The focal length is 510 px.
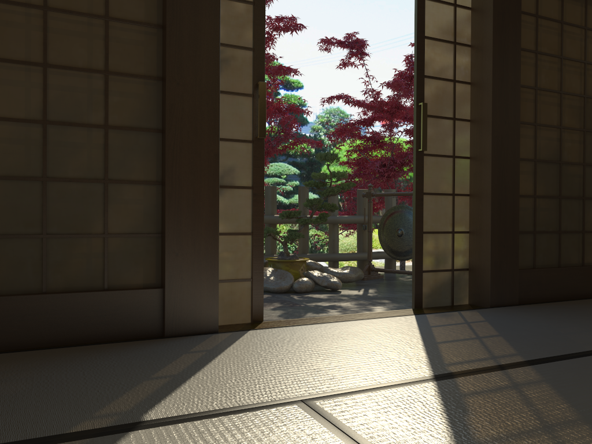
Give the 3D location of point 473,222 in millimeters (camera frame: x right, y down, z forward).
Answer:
(1178, 6, 3398)

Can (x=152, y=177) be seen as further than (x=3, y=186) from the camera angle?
Yes

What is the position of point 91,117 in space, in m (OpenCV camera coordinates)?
(-0.93, -0.48, 2.33)

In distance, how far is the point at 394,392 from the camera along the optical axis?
165 centimetres

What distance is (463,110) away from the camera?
11.2ft

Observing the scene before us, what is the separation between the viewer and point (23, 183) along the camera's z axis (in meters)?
2.22

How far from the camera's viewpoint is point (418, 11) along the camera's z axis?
3.24 metres

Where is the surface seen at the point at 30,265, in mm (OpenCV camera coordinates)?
(-1158, 188, 2236)

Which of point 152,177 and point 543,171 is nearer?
point 152,177

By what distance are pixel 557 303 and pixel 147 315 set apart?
266cm

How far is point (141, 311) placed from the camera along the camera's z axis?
2.39 metres

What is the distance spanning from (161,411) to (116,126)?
1.41 metres

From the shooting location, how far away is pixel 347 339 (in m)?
2.36

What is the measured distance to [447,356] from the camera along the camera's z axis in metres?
2.07

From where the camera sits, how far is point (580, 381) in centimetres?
177

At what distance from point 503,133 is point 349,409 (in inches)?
95.8

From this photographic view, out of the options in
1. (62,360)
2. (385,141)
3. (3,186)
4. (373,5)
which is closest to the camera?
(62,360)

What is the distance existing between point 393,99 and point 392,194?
2.03 meters

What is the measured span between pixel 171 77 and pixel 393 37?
27.6 ft

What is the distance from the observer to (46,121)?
2.25m

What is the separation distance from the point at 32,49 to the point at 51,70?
0.36 ft

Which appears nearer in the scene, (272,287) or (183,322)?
(183,322)

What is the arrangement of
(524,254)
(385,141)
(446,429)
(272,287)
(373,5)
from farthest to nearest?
(373,5) → (385,141) → (272,287) → (524,254) → (446,429)
